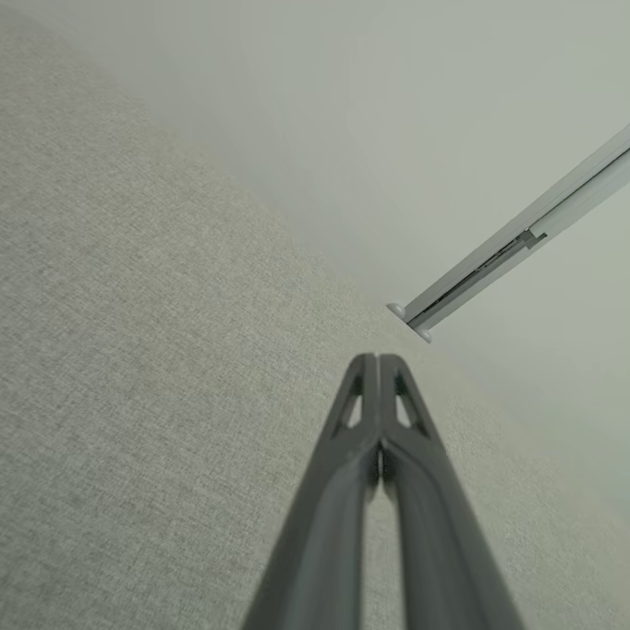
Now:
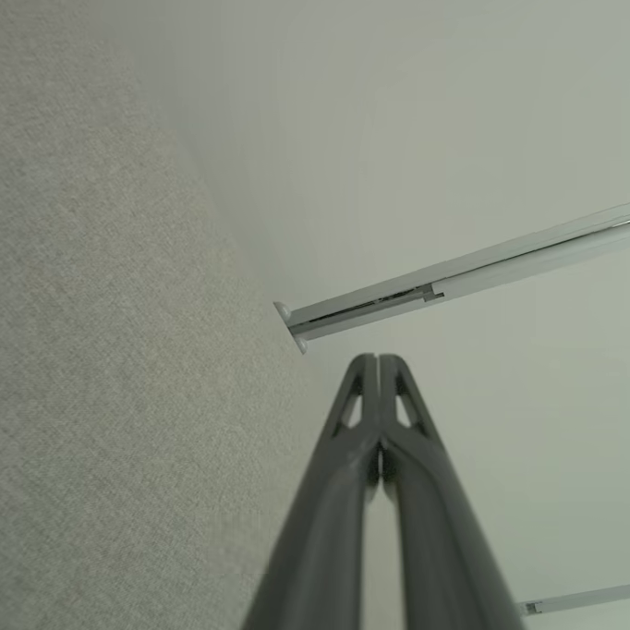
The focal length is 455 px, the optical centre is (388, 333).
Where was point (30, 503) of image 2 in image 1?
[223, 501]
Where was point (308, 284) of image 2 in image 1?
[411, 276]
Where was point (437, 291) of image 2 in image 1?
[538, 233]
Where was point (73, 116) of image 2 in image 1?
[162, 201]
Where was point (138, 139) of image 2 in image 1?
[217, 201]
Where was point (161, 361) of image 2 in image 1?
[292, 371]
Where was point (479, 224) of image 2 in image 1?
[558, 149]
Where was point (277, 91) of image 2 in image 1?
[320, 113]
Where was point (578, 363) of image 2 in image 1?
out of view
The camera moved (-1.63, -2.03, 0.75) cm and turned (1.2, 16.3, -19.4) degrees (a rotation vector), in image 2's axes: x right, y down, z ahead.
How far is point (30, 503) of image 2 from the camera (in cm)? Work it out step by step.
Match in image 1: (223, 501)
Lens distortion: too large to triangulate
Depth ≈ 15.6 cm
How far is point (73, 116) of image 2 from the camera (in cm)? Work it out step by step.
Match in image 1: (162, 201)
Lens distortion: too large to triangulate
Depth ≈ 24.1 cm
